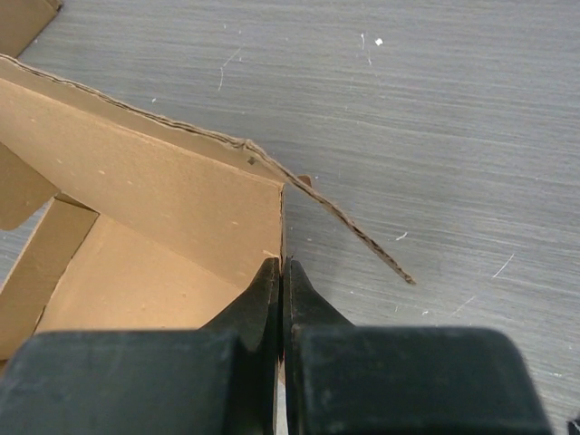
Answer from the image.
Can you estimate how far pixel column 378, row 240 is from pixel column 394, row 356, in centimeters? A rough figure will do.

32 cm

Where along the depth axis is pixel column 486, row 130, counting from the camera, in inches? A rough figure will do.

13 in

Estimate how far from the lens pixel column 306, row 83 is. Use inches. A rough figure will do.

15 in

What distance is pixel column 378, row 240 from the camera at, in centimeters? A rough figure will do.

34 cm

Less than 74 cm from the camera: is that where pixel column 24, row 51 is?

yes

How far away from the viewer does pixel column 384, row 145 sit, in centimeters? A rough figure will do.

36 cm

